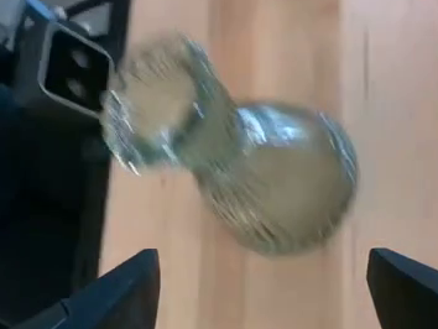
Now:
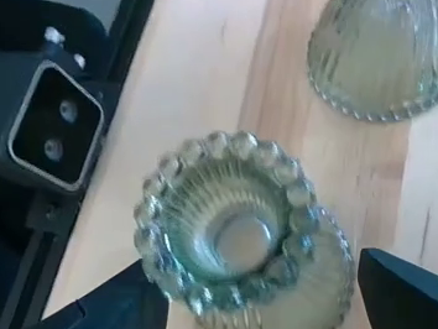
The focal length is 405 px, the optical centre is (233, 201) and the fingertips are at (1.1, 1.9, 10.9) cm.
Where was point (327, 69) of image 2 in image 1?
out of view
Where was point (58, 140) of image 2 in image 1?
[78, 81]
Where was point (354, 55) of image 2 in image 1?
out of view
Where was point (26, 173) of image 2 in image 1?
[61, 106]
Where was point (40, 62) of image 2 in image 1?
[49, 22]
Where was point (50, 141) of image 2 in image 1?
[71, 81]
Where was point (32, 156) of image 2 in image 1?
[61, 91]
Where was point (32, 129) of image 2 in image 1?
[56, 73]
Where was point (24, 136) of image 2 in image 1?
[51, 78]
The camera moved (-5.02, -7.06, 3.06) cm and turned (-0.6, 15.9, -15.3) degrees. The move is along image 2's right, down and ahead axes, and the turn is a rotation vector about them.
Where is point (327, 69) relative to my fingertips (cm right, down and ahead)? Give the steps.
In image 1: out of view, so can't triangulate
Depth ≈ 17.2 cm
Right of the camera = (x − centre x) × depth ÷ focal length = (327 − 233) × 17.2 ÷ 405 = 4.0 cm
Down from the camera = (y − centre y) × depth ÷ focal length = (69 − 201) × 17.2 ÷ 405 = -5.6 cm
From the fingertips = (right, down, depth) − fingertips = (4.0, -5.6, 17.2) − (1.1, 1.9, 10.9) = (2.9, -7.5, 6.3) cm
Between the fingers? no
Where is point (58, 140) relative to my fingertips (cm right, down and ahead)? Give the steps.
In image 1: (78, 81)
Lens distortion: small
Without the rotation = (78, 81) rotated by (0.6, -15.9, 15.3) degrees = (-23, -1)
Parallax in y = -1 − 140 = -141 px
Pixels from centre = -1 − 201 = -202 px
Depth = (focal length × move down − pixels from centre × move ahead) ÷ parallax = (405 × (-7.06) − (-202) × 3.06) ÷ (-141) = (-2859.3 − (-618.12)) ÷ (-141) = -2241.18 ÷ (-141) = 15.9 cm
Right of the camera = (x − centre x) × depth ÷ focal length = (58 − 233) × 15.9 ÷ 405 = -6.9 cm
Down from the camera = (y − centre y) × depth ÷ focal length = (140 − 201) × 15.9 ÷ 405 = -2.4 cm
From the fingertips = (right, down, depth) − fingertips = (-6.9, -2.4, 15.9) − (1.1, 1.9, 10.9) = (-8.0, -4.3, 5.0) cm
Between the fingers? no
